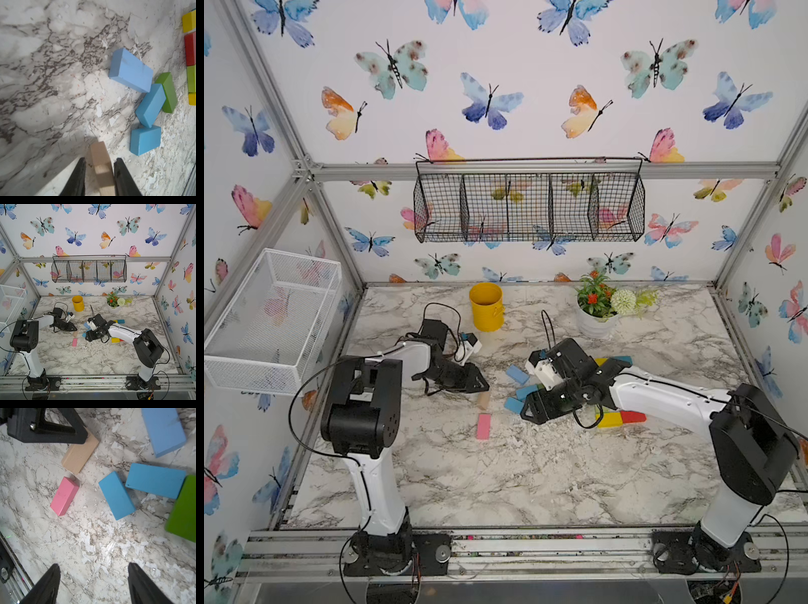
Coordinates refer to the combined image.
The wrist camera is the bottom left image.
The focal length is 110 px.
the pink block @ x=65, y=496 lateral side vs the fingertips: Left.
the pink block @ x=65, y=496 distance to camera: 19 cm.
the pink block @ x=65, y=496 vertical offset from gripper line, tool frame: Up by 2 cm.
